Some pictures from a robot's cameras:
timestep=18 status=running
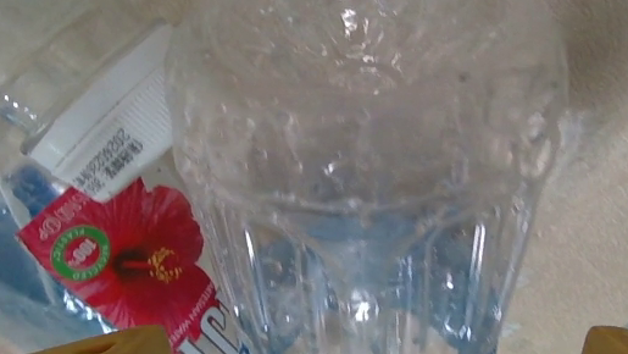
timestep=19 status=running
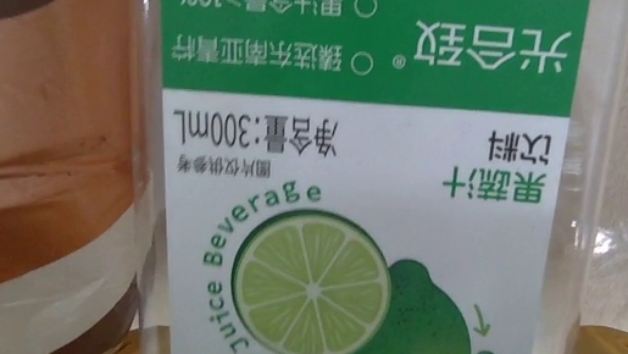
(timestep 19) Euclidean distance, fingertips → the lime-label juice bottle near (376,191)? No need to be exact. Roughly 44 mm.
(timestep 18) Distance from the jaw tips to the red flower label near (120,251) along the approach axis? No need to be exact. Roughly 29 mm.
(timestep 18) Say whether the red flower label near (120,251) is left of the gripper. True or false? True.
